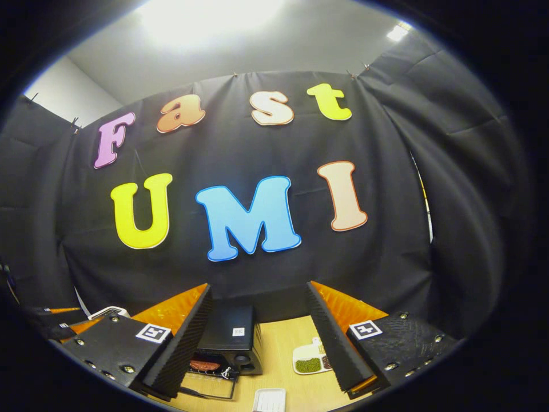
Query: The oven @ column 232, row 335 and the wooden table @ column 282, row 343: distance, in cm? No need to be exact. Answer in JSON.
Result: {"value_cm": 24}
Query: From the camera, how far is the oven @ column 232, row 335, in cm? No need to be exact. Answer in JSON.
Result: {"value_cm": 33}
Query: What's the distance to the wooden table @ column 282, row 343 from the camera position, in cm? No need to be exact. Answer in JSON.
Result: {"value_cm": 44}
Query: So how far away from us is the surface at column 112, row 171 in this picture, in cm? No need to be exact. Answer in JSON.
Result: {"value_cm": 55}
Query: How far would I have to move to get from the surface at column 382, row 240 to the surface at column 379, row 296 in a straight line, in cm? No need to be exact. Answer in JSON.
Result: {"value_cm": 29}
Query: i need the depth for the surface at column 382, row 240
Measure in cm. No need to be exact. Answer in JSON.
Result: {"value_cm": 65}
Query: how far away is the surface at column 274, row 263 from the camera in this shot
Measure in cm. No need to be exact. Answer in JSON.
Result: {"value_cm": 62}
